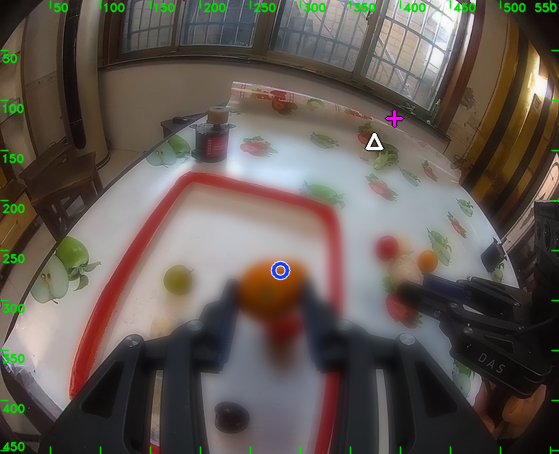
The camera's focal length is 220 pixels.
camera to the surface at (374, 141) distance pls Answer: I'd say 56.3 cm.
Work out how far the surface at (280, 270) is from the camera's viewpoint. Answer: 11.1 cm, roughly.
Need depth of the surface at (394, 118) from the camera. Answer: Roughly 107.4 cm from the viewpoint.
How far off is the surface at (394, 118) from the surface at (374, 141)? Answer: Somewhere around 82.6 cm.
